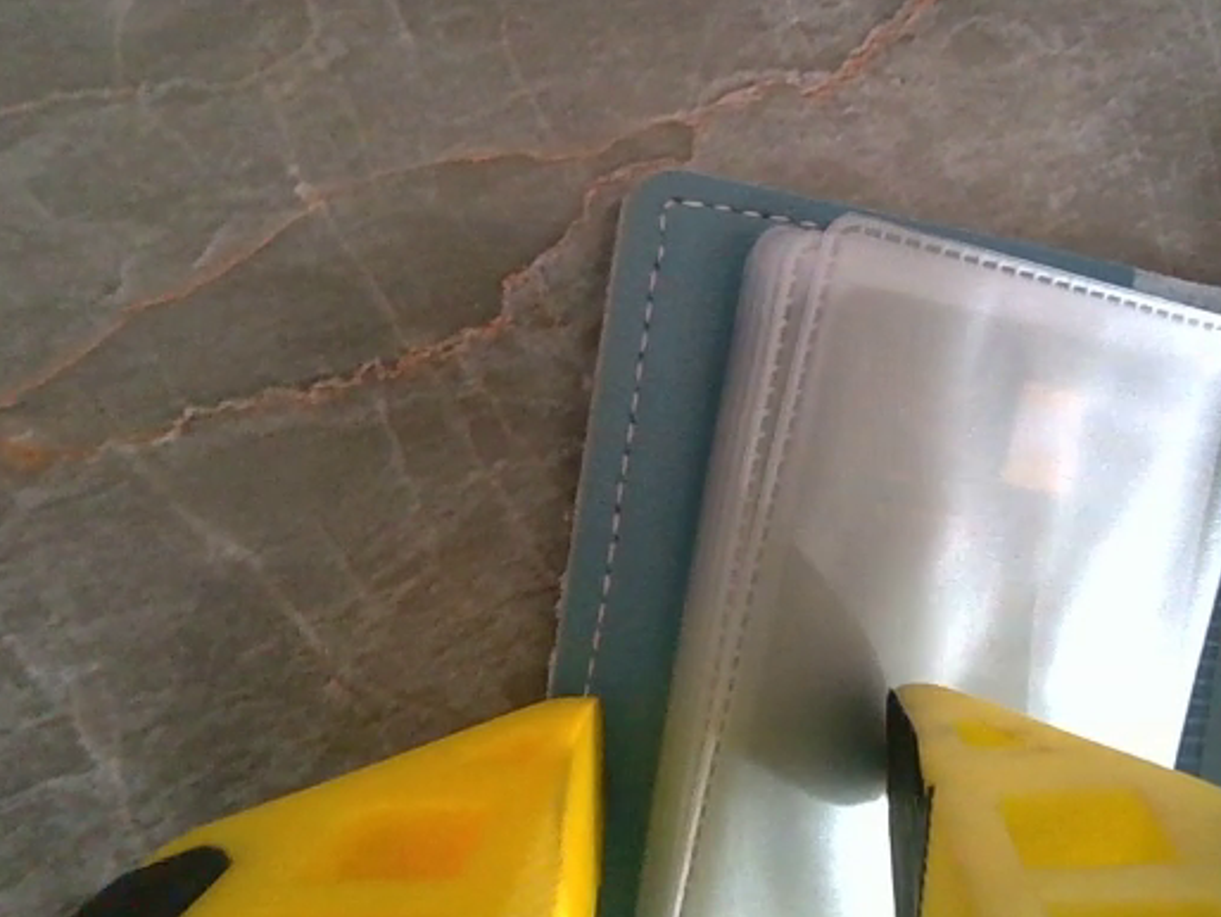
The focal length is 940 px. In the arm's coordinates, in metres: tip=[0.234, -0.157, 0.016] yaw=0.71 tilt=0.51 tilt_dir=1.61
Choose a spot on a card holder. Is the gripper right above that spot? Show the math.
Card holder: at (982, 454)
Going straight down, the gripper lands at: (758, 737)
Error right in the image ≈ 0.024 m
Error up in the image ≈ 0.028 m
Image right, in the arm's axes = (cos(yaw), sin(yaw)) = (cos(0.71), sin(0.71)) = (0.758, 0.652)
Image up, in the arm's axes = (-sin(yaw), cos(yaw)) = (-0.652, 0.758)
Move = error right × image right + error up × image up = 0.024 × (0.758, 0.652) + 0.028 × (-0.652, 0.758) = (0.000, 0.037) m
Goal = tip + move = (0.234, -0.157) + (0.000, 0.037) = (0.234, -0.120) m
Length of the move = √(0.000² + 0.037²) = 0.037 m
Lined up (within 0.02 m)? 0.037 ≥ 0.02, so no
